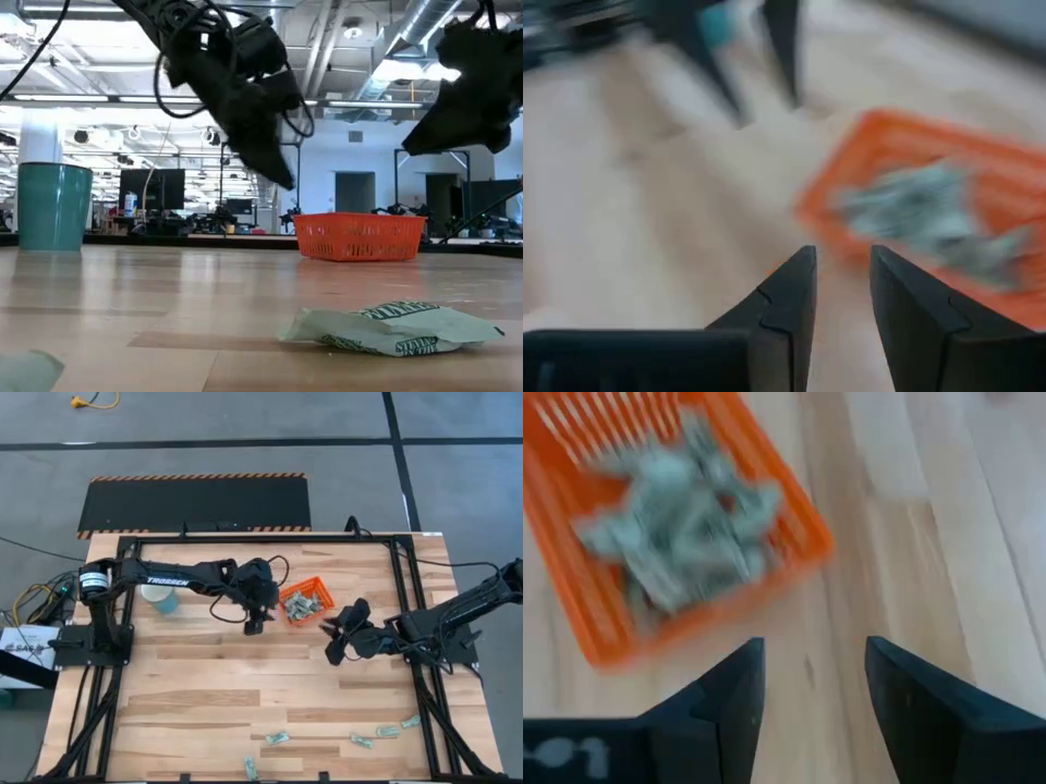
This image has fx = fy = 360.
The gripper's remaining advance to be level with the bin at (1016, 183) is 13.3 centimetres.
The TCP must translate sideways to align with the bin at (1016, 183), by 13.0 centimetres right.
